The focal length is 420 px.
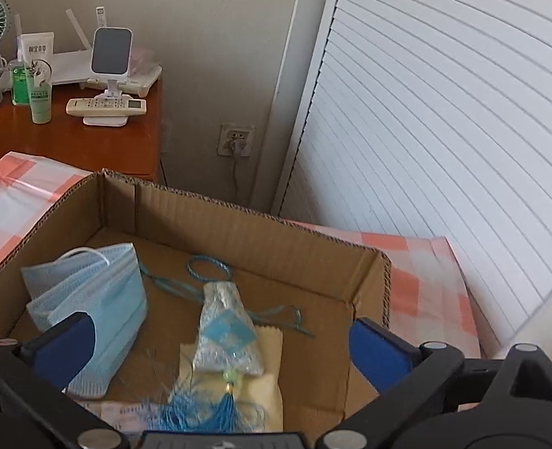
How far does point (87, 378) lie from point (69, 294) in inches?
2.32

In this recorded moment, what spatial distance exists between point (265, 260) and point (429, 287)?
0.18 metres

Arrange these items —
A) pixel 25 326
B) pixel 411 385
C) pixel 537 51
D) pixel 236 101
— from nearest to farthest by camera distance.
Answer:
pixel 411 385
pixel 25 326
pixel 537 51
pixel 236 101

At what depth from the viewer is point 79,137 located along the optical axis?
0.57 meters

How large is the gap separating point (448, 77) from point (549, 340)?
331 millimetres

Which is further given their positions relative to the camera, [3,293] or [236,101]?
[236,101]

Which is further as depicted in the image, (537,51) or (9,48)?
(9,48)

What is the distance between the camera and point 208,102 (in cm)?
92.5

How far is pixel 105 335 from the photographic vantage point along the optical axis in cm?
23.9

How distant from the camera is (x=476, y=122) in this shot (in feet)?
1.39

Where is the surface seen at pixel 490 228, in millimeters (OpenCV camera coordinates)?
(229, 4, 404)

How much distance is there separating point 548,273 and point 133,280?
35.4 centimetres

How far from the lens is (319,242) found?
32.3 centimetres

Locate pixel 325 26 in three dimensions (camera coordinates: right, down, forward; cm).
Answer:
(11.2, -41.0, 80.0)

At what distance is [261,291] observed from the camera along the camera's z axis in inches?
13.48

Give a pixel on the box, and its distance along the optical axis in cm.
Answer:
[248,220], 32.3 cm

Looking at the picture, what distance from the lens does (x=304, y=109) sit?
0.92 metres

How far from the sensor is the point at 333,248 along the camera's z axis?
324mm

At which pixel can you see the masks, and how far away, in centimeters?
[93, 287], 24.2 centimeters
